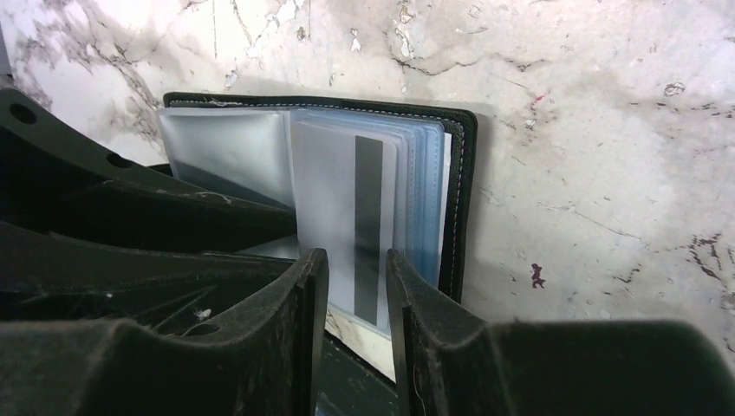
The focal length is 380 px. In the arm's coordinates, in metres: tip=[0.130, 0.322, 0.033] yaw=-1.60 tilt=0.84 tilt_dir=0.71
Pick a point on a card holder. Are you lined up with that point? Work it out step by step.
Card holder: at (458, 120)
Going straight down, the gripper lands at: (369, 250)
Offset right in the picture ≈ 0.032 m
Offset up in the picture ≈ 0.053 m
Picture right, in the arm's axes = (cos(yaw), sin(yaw)) = (cos(-1.60), sin(-1.60)) = (-0.029, -1.000)
Picture up, in the arm's axes = (-sin(yaw), cos(yaw)) = (1.000, -0.029)
Move = offset right · picture right + offset up · picture up = 0.032 · (-0.029, -1.000) + 0.053 · (1.000, -0.029) = (0.052, -0.034) m
Goal = tip + move = (0.130, 0.322) + (0.052, -0.034) = (0.182, 0.288) m
Distance to move = √(0.052² + (-0.034)²) = 0.062 m
Lined up (within 0.02 m)? 0.062 ≥ 0.02, so no
